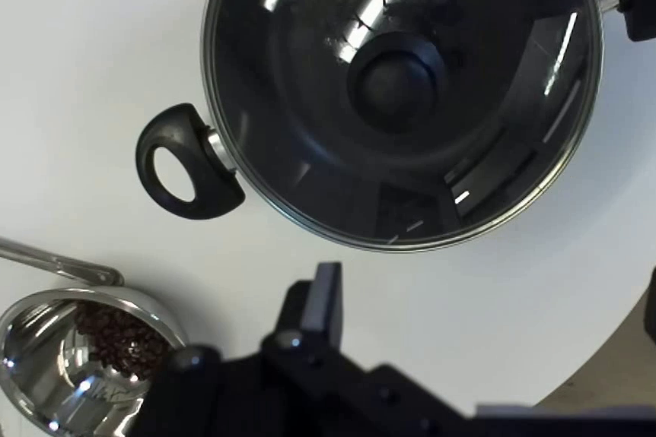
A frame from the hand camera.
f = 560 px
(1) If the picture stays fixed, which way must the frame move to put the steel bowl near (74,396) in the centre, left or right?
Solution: left
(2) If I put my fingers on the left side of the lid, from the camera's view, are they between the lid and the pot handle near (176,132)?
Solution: yes
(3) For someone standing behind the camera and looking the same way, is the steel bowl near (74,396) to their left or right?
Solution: left
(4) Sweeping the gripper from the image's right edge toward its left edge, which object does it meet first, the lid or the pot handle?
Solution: the lid
